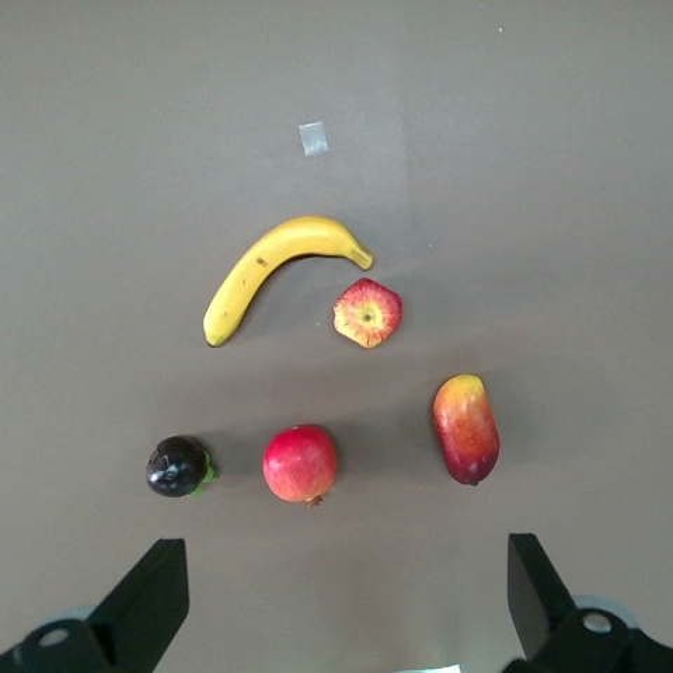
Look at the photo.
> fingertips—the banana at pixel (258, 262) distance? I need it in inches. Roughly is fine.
16
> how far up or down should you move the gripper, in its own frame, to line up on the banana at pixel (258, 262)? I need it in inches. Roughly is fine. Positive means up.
4
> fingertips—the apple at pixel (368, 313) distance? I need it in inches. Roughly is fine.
15
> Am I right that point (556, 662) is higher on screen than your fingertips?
no
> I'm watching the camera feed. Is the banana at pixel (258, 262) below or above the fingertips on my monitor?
above
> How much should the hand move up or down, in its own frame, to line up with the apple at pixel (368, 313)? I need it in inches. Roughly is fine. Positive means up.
2
